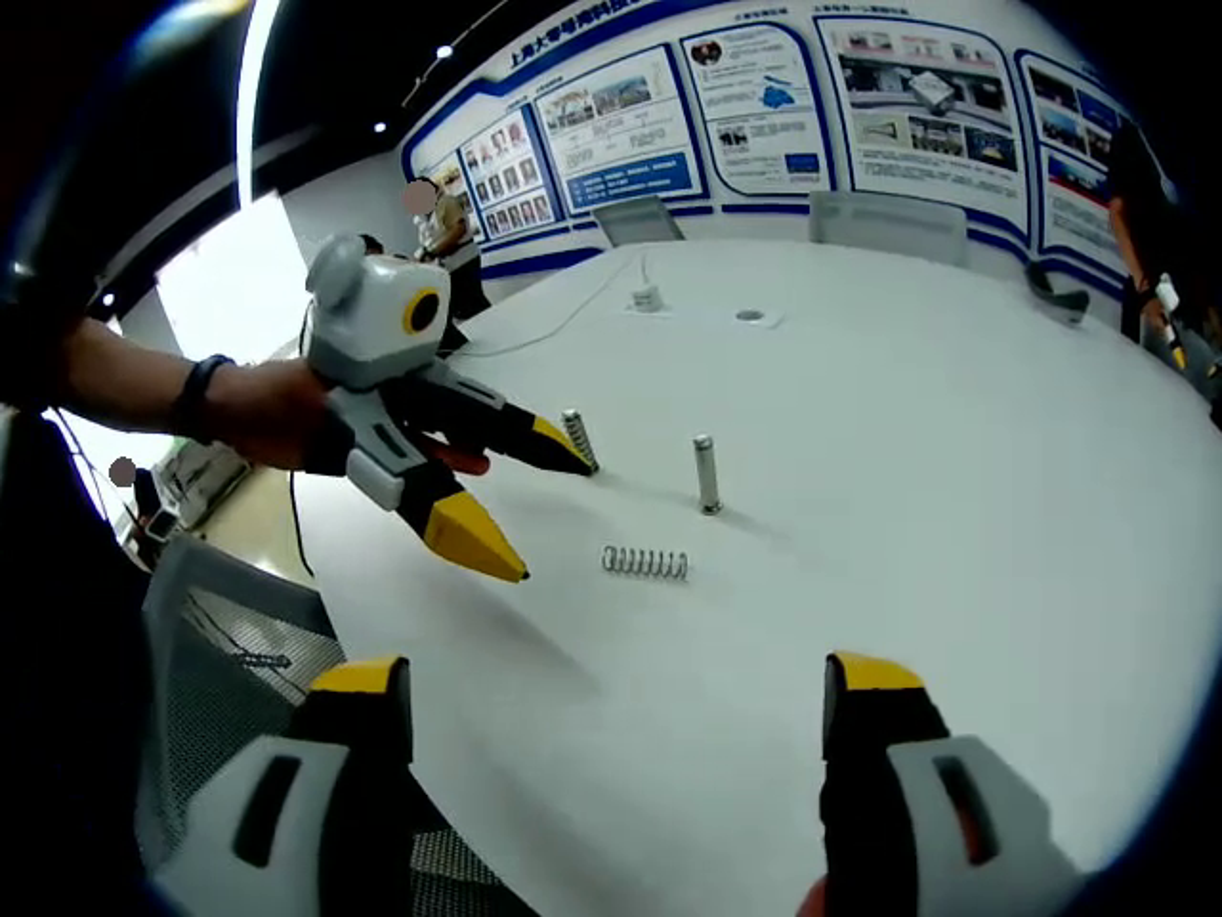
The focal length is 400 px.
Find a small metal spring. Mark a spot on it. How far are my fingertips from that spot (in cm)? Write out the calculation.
Where the fingertips would meet: at (630, 657), depth ≈ 12.5 cm
Small metal spring: at (663, 564), depth ≈ 24.4 cm
Ahead = object depth - fingertip depth = 24.4 - 12.5 = 11.9 cm
Right of the fingertips ≈ 2.4 cm
Down from the fingertips ≈ -0.5 cm
Total distance = sqrt(ahead^2 + right^2 + down^2) = sqrt(11.9^2 + 2.4^2 + (-0.5)^2) = 12.1 cm
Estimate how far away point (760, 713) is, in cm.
16.2
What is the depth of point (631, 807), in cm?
14.0
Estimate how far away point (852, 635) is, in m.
0.177
